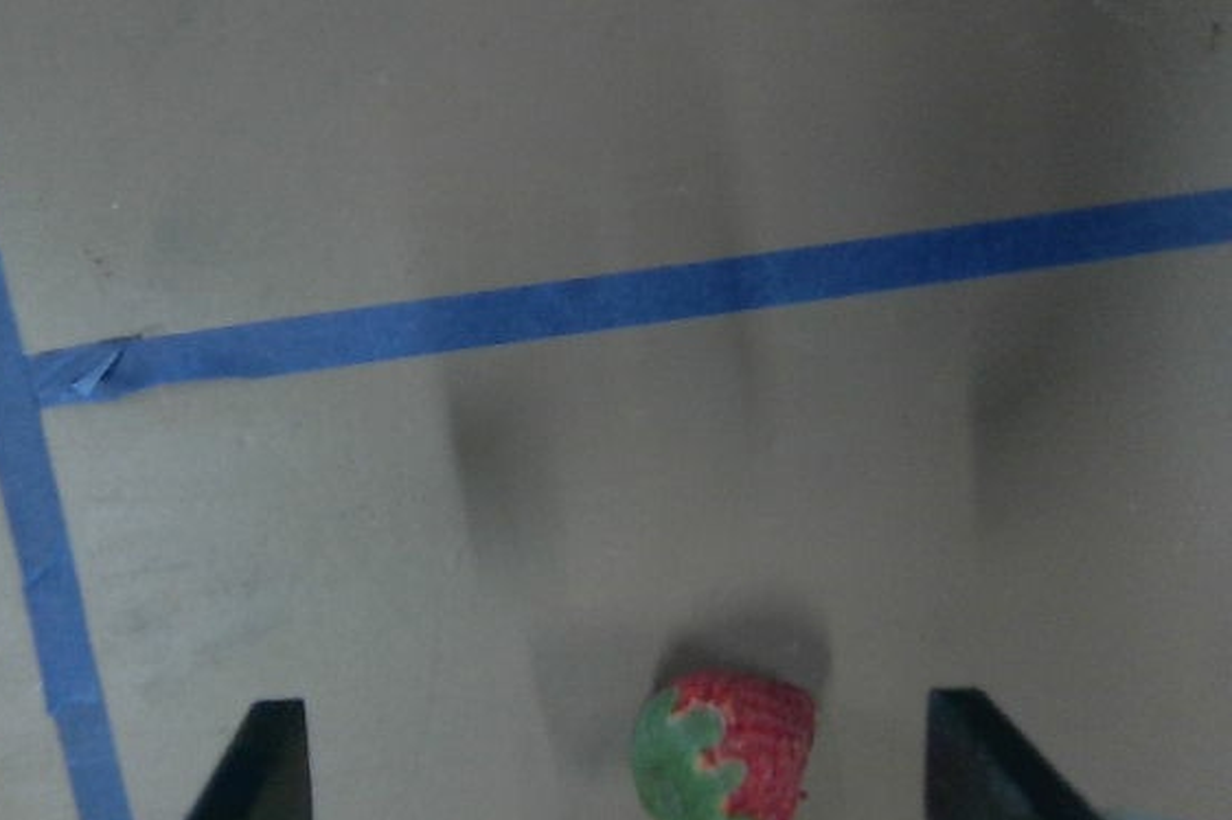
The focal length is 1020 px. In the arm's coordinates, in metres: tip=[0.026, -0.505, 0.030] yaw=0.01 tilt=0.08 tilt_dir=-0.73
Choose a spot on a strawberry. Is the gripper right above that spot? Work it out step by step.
Strawberry: pixel (722, 742)
Going straight down, the gripper lands at: (586, 621)
Offset right in the picture ≈ 0.021 m
Offset up in the picture ≈ -0.012 m
Picture right, in the arm's axes = (cos(yaw), sin(yaw)) = (cos(0.01), sin(0.01)) = (1.000, 0.010)
Picture up, in the arm's axes = (-sin(yaw), cos(yaw)) = (-0.010, 1.000)
Move = offset right * picture right + offset up * picture up = 0.021 * (1.000, 0.010) + (-0.012) * (-0.010, 1.000) = (0.021, -0.012) m
Target = tip + move = (0.026, -0.505) + (0.021, -0.012) = (0.047, -0.517) m
Length of the move = sqrt(0.021^2 + (-0.012)^2) = 0.024 m
Lined up (within 0.02 m)? 0.024 >= 0.02, so no
